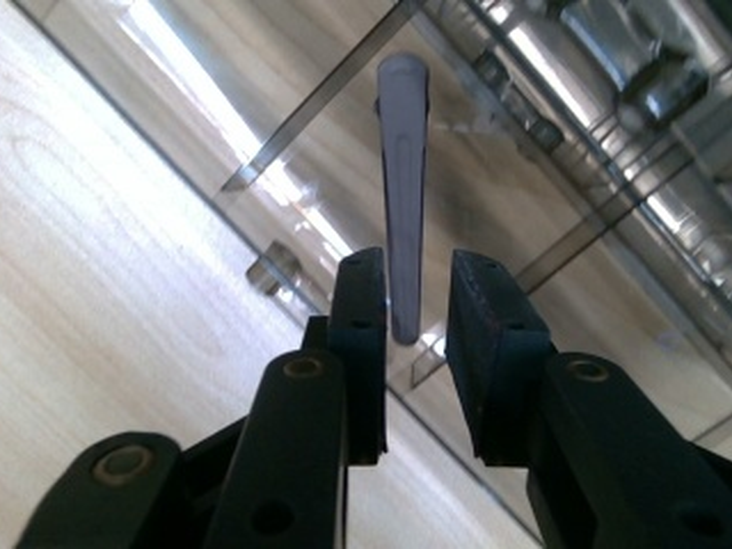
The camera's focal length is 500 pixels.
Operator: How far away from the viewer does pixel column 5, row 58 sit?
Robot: about 0.17 m
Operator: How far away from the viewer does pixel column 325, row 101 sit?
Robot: about 0.17 m
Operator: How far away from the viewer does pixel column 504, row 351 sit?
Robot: about 0.07 m
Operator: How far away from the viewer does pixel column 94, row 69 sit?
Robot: about 0.17 m
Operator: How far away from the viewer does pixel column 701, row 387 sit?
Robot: about 0.18 m
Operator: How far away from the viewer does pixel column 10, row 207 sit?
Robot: about 0.18 m
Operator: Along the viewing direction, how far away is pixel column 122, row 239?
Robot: about 0.18 m
